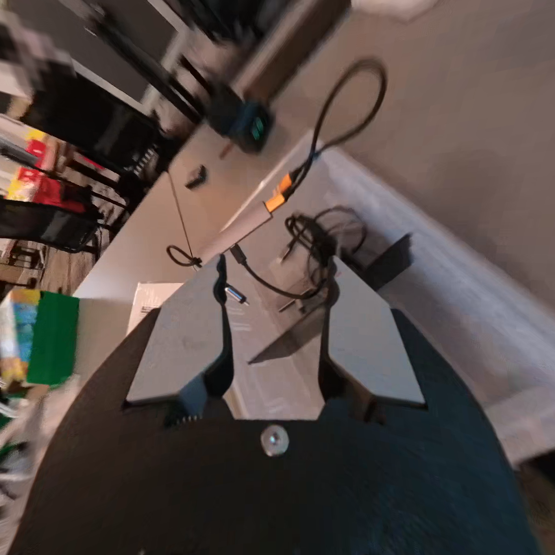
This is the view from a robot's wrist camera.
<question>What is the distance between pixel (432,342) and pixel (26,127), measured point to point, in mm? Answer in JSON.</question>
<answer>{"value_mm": 5691}</answer>
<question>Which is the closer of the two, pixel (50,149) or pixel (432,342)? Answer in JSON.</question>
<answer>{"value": "pixel (432,342)"}</answer>
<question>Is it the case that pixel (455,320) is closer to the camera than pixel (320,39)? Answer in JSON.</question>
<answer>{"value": true}</answer>
